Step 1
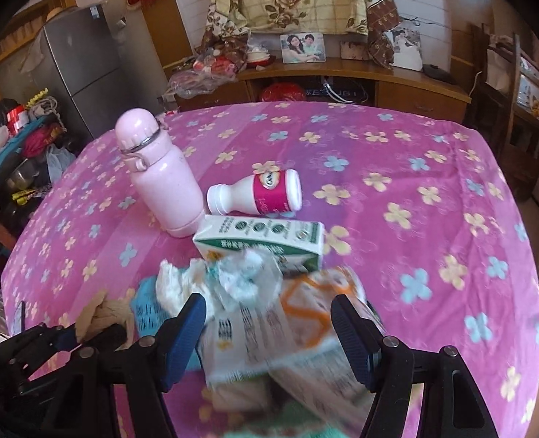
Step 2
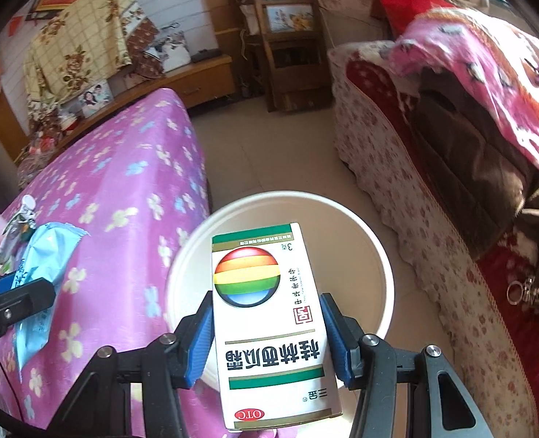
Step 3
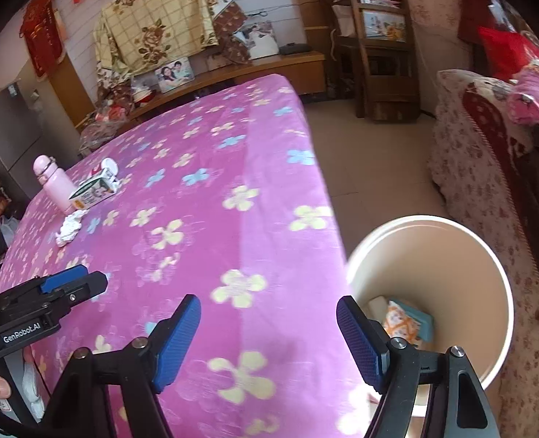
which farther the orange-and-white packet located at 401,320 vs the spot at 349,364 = orange-and-white packet located at 401,320
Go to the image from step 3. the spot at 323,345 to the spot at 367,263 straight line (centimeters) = 18.2
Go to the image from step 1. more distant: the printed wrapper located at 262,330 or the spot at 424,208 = spot at 424,208
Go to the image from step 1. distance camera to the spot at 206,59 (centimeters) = 109.7
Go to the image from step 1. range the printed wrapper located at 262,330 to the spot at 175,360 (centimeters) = 8.5
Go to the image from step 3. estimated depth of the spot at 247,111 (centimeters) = 42.4
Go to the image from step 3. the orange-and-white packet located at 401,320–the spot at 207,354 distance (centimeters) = 34.3
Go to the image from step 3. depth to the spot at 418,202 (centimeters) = 71.1
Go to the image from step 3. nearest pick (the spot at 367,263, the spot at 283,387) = spot at 283,387
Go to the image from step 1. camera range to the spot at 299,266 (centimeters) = 18.7
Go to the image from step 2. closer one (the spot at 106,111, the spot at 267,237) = spot at 267,237
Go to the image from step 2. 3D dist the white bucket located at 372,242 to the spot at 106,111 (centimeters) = 156.0
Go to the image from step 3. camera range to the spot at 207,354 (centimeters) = 14.1
